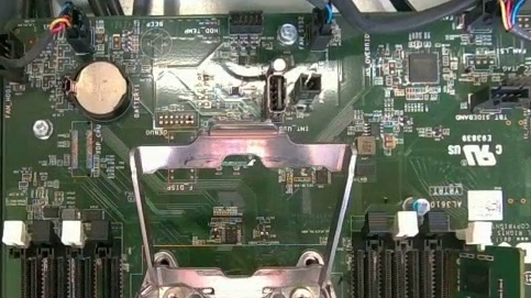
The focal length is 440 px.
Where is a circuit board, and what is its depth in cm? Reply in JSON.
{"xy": [399, 96], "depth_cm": 16.6}
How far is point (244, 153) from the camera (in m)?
0.16
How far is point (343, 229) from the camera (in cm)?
16.4
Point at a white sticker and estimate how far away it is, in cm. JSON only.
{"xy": [484, 203], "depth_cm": 16.3}
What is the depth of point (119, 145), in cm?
16.7
